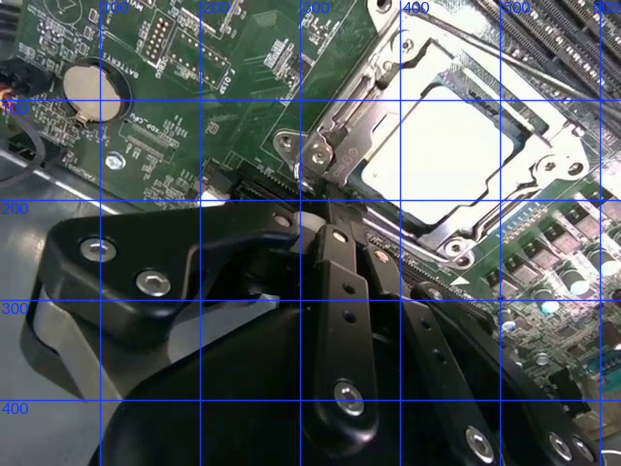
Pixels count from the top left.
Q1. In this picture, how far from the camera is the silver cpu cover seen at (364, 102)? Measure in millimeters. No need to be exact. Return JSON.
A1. {"answer_mm": 130}

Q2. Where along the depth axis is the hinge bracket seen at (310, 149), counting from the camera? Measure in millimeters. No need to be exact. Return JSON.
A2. {"answer_mm": 140}

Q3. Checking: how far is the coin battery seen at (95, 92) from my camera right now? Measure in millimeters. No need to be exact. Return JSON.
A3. {"answer_mm": 133}

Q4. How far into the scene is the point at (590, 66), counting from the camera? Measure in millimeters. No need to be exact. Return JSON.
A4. {"answer_mm": 122}

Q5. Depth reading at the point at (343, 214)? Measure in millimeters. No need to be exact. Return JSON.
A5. {"answer_mm": 139}

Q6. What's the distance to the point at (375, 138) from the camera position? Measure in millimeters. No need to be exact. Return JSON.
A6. {"answer_mm": 135}

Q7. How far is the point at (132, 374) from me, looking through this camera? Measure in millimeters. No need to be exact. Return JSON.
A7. {"answer_mm": 65}

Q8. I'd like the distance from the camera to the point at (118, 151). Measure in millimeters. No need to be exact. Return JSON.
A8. {"answer_mm": 152}

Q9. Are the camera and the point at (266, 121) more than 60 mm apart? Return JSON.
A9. {"answer": true}

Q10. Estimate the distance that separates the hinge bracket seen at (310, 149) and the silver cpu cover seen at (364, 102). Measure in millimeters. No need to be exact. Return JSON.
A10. {"answer_mm": 25}

